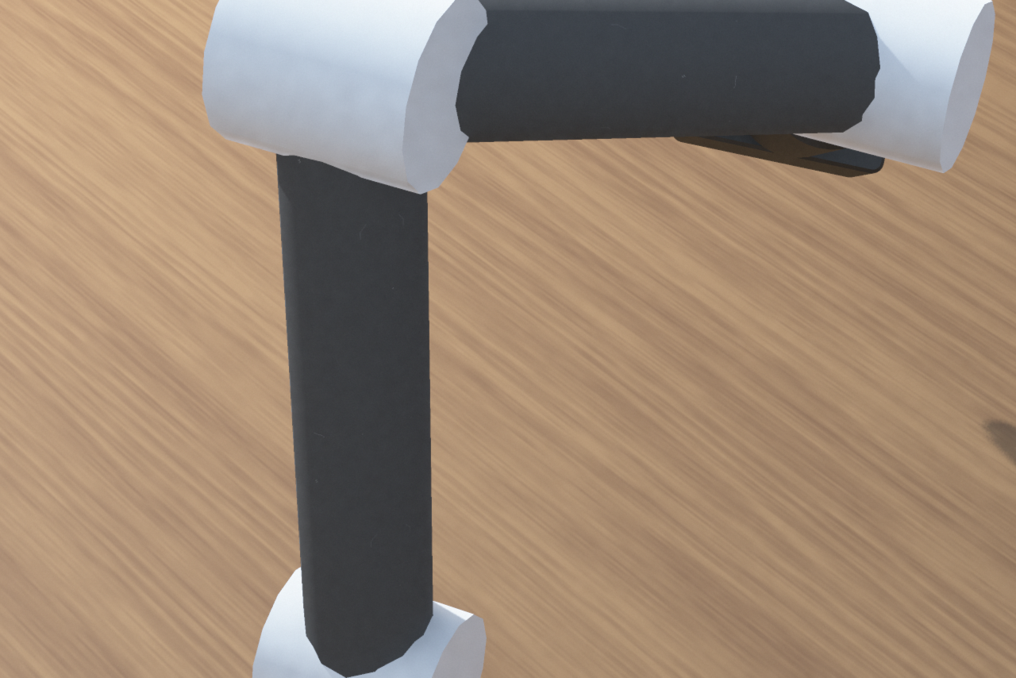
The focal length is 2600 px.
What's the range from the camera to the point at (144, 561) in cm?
120.3 centimetres
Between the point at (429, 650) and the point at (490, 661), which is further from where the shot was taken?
the point at (490, 661)
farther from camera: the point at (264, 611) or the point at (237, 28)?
the point at (264, 611)
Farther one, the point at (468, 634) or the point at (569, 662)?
the point at (569, 662)
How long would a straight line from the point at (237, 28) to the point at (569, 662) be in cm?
44.2 centimetres
